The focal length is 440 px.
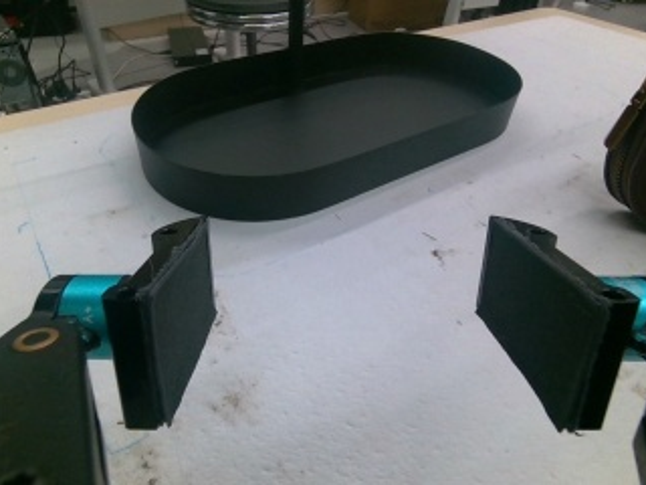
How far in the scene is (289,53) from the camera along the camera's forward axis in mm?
347

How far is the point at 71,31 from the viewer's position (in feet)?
7.24

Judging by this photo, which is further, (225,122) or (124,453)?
(225,122)

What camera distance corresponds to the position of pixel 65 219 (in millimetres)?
234

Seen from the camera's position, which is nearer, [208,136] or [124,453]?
[124,453]

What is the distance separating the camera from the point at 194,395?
6.49 inches

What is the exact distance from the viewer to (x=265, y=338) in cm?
18.6

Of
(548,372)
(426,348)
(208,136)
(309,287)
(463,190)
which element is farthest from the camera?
(208,136)

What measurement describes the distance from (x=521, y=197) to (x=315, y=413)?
192 mm

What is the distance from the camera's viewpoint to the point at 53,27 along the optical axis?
213.0 centimetres

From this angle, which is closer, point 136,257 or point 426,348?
point 426,348

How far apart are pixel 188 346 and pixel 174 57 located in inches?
86.28

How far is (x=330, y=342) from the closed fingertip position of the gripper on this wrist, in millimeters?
81

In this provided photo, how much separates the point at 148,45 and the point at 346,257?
7.660 feet

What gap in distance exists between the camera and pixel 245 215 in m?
0.24

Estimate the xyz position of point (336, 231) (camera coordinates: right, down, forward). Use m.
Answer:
(0.007, -0.006, 0.240)

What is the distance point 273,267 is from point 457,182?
0.14 m

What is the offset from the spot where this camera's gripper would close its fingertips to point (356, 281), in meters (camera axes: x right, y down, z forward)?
(0.010, 0.012, 0.100)

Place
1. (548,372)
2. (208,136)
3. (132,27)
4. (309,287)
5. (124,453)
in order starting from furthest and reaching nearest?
(132,27)
(208,136)
(309,287)
(124,453)
(548,372)

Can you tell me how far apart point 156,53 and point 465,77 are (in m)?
2.06

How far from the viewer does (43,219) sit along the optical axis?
233 mm

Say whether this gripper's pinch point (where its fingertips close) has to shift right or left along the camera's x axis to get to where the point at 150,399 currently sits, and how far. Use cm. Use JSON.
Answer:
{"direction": "left", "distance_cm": 3.7}

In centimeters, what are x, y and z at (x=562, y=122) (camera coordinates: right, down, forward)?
(19.2, -9.7, 35.8)

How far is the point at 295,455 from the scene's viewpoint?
0.15 meters

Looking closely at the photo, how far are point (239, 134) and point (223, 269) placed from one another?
13.3cm

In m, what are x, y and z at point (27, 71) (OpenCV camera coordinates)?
(-0.893, -0.515, 1.284)

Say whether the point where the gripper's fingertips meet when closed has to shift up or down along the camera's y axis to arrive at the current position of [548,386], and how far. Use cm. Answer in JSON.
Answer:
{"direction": "down", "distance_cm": 2.1}
